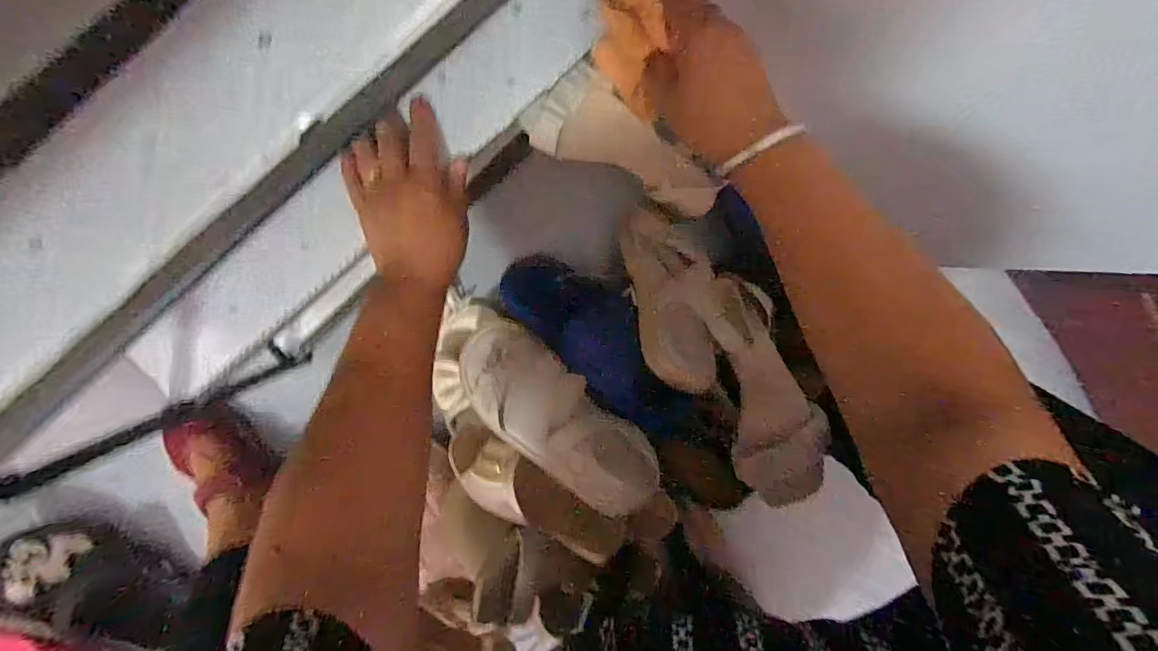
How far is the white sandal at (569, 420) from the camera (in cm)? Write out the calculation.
Endpoints: (466, 339), (649, 501)
True span: about 25.9 cm
Span in pixels = sqrt((649 - 466)^2 + (501 - 339)^2) = 244 px
Focal length: about 510 px
Distance from the camera = focal length * true span / span in pixels = 510 * 25.9 / 244 = 54.1 cm
